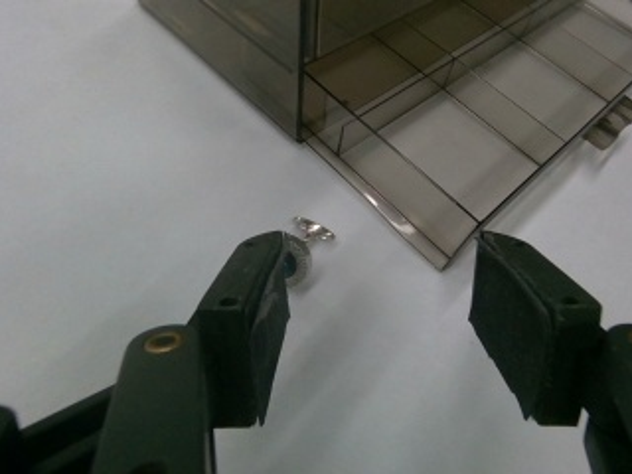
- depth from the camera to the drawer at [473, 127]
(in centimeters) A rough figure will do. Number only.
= 20
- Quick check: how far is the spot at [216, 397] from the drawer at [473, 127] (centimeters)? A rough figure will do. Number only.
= 18
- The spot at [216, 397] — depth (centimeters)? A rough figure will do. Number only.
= 7
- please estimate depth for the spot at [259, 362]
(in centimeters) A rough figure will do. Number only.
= 8
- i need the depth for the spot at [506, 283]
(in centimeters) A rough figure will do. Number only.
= 8
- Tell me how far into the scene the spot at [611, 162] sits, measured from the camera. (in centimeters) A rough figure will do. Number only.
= 20
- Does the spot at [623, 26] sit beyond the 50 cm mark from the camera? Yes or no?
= No
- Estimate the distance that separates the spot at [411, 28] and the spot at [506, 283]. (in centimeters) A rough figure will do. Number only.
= 20
